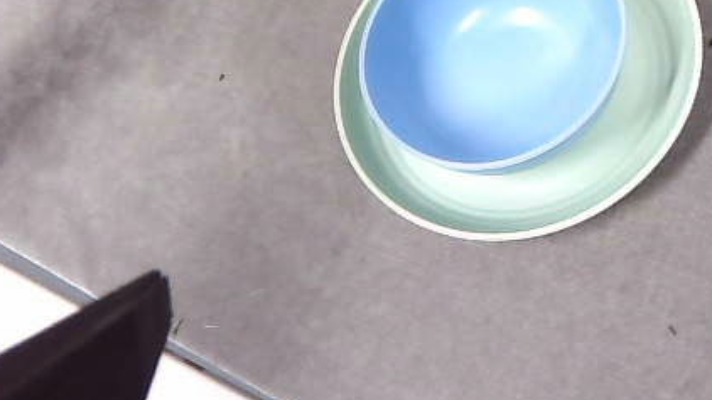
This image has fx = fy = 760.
The blue bowl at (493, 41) or the green plate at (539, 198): which one is nearer the fingertips? Tell me briefly. -> The green plate.
